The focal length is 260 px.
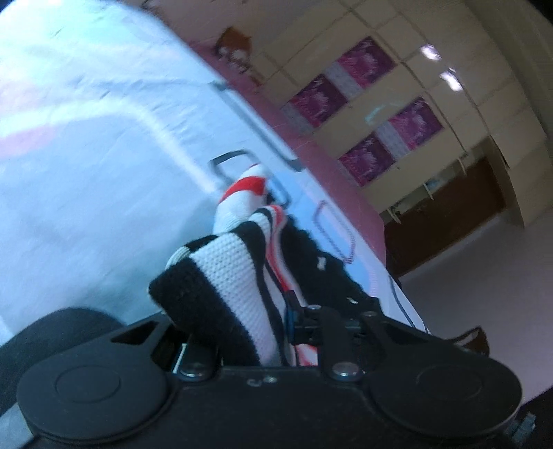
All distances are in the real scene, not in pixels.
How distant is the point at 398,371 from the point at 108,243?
0.548ft

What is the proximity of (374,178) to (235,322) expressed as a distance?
8.643 feet

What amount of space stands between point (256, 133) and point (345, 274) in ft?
0.913

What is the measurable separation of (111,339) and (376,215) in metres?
2.107

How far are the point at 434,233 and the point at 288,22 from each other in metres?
3.013

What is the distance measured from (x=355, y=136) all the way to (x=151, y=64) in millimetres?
2312

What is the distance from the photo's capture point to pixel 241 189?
8.84 inches

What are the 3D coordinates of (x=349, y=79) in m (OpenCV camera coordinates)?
(0.738, -1.450, 2.008)

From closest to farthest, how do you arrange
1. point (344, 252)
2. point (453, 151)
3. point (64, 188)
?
point (64, 188) → point (344, 252) → point (453, 151)

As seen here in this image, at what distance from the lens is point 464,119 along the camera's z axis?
1800 millimetres

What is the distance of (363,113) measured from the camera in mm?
2134

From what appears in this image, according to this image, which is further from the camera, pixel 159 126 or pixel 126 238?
pixel 159 126

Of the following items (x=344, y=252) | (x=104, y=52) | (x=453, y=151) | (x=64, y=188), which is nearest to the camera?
(x=64, y=188)

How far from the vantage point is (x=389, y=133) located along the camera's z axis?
2151 mm

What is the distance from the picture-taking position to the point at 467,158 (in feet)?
7.536

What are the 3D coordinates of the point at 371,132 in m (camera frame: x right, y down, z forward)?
(0.961, -0.980, 2.204)

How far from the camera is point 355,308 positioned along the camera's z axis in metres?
0.323

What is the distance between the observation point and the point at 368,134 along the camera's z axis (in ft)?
7.291

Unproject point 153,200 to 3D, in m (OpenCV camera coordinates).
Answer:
(-0.094, -0.028, 0.192)

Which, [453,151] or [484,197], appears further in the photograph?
[484,197]

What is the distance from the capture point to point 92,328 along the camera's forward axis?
104 millimetres

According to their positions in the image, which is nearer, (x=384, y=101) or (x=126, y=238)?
(x=126, y=238)

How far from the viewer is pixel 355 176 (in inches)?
96.67
